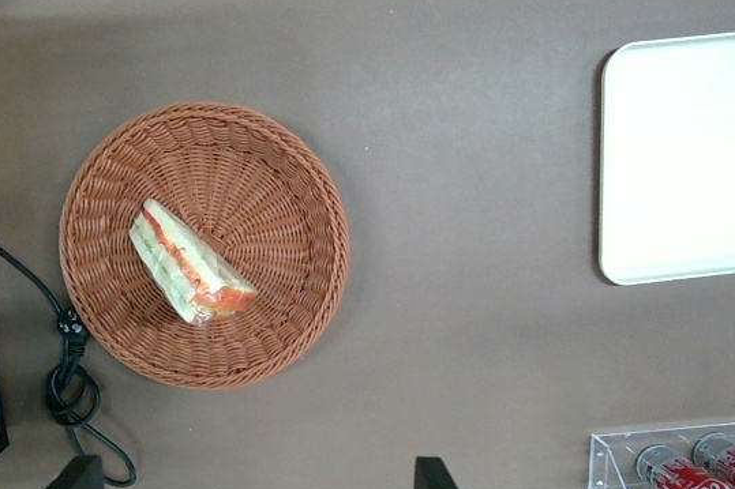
As seen in the picture, which way should the gripper move horizontally to close the gap between itself and the sandwich?
1: right
2: left
2
What 3D move in camera directions (left/right, up/down, forward/back) takes the sandwich @ (195, 263) to the position of the basket @ (285, 179)?
1: left by 8.1cm, up by 9.4cm, forward by 7.1cm
2: left by 8.1cm, down by 9.4cm, forward by 7.1cm
3: right by 8.1cm, down by 9.4cm, forward by 7.1cm
4: right by 8.1cm, up by 9.4cm, forward by 7.1cm
4
